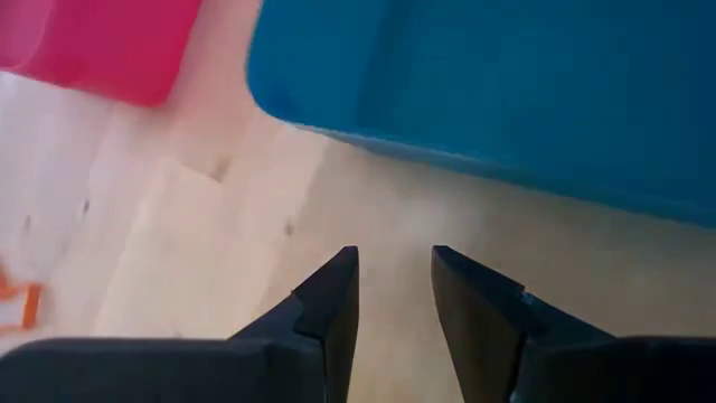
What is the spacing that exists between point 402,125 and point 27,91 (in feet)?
0.83

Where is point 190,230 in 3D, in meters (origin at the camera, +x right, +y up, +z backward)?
(-0.088, -0.013, -0.188)

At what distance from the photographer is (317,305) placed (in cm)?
6.9

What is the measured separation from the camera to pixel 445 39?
155mm

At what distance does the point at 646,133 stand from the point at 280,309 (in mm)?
142

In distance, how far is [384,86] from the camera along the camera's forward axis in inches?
6.33

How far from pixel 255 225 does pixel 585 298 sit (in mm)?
143

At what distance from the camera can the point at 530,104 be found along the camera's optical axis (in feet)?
0.47

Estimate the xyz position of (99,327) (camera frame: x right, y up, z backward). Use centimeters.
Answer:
(-14.6, -6.8, -20.1)

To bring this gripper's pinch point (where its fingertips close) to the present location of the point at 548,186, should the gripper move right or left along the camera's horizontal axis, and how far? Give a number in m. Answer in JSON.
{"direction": "right", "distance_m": 0.056}

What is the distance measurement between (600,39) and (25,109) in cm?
32.6

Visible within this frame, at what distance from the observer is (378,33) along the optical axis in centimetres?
16.4

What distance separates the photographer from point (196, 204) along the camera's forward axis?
18.8 cm

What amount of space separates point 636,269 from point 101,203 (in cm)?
26.2

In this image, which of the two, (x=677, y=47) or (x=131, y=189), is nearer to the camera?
(x=677, y=47)

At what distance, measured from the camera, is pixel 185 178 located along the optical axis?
0.629ft

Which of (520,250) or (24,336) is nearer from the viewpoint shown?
(520,250)

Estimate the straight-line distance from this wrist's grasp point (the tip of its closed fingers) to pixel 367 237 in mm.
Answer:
50

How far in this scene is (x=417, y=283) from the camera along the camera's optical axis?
5.94 inches

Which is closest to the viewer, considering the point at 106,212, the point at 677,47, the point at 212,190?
the point at 677,47

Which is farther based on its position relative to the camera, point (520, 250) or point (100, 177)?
point (100, 177)

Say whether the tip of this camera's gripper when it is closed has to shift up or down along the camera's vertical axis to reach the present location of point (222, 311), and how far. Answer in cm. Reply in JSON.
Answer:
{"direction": "down", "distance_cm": 3.3}

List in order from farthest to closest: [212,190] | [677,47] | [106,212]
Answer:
[106,212], [212,190], [677,47]

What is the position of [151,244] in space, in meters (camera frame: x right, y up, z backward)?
(-0.113, -0.021, -0.195)

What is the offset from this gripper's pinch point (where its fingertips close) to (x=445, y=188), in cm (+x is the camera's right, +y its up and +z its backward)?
(2.5, 2.6, -4.1)

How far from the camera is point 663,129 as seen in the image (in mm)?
129

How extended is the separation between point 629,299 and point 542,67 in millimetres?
93
